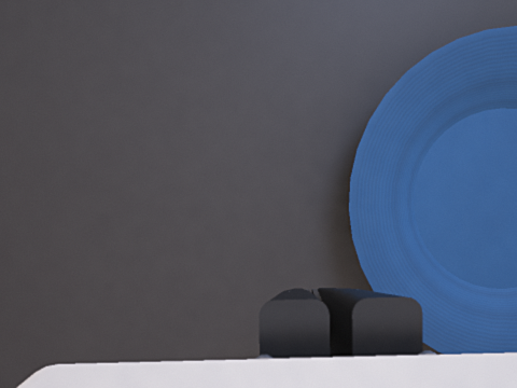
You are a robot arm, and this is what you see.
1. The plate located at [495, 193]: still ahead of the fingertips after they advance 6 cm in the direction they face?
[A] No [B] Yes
A
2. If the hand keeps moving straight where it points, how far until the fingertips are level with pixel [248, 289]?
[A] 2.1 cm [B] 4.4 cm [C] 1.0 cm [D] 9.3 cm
B
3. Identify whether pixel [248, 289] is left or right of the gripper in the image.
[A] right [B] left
B
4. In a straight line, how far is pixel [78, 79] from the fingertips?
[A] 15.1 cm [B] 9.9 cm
A
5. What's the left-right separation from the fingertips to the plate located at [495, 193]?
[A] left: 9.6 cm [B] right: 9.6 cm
B
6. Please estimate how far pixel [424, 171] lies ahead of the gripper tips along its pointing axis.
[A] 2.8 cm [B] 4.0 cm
B
